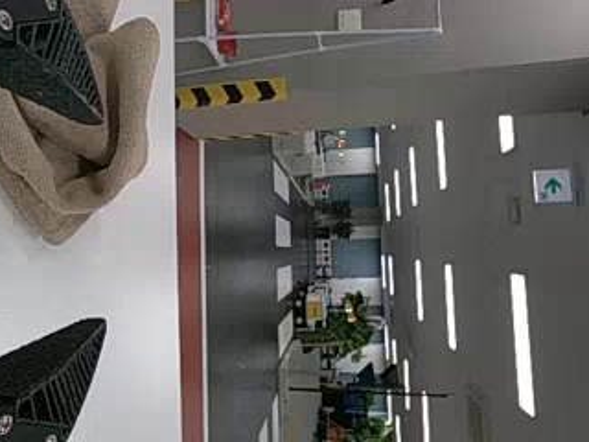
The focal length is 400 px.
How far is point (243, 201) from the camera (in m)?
4.665
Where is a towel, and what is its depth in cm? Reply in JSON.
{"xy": [65, 164], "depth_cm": 34.8}
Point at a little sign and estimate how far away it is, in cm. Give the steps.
Pixel: (553, 181)
Edges: (554, 170), (554, 203)
Apparent span = 203 - 170 = 33 px
True span ≈ 23.2 cm
Depth = focal length · true span / apparent span = 400 · 23.2 / 33 = 281.2 cm
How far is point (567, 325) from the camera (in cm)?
294.6
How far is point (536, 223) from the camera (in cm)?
334.6
